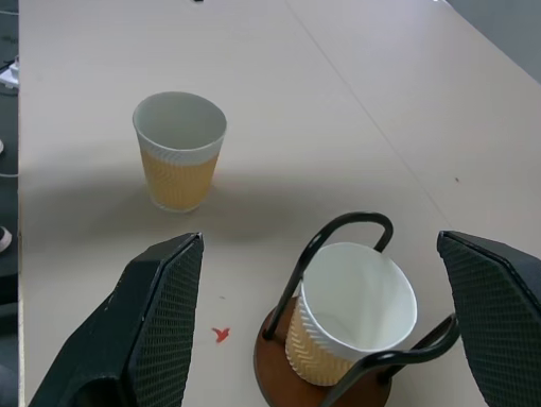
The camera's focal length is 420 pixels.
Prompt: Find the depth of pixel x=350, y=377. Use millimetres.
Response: 218

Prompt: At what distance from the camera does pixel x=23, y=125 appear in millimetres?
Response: 411

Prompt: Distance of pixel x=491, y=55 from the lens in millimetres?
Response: 766

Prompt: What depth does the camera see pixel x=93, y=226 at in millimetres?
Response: 352

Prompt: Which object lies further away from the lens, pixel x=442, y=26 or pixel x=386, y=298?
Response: pixel x=442, y=26

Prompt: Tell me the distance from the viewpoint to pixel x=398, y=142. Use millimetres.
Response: 519

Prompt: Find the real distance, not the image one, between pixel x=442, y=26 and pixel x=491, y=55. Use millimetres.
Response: 112

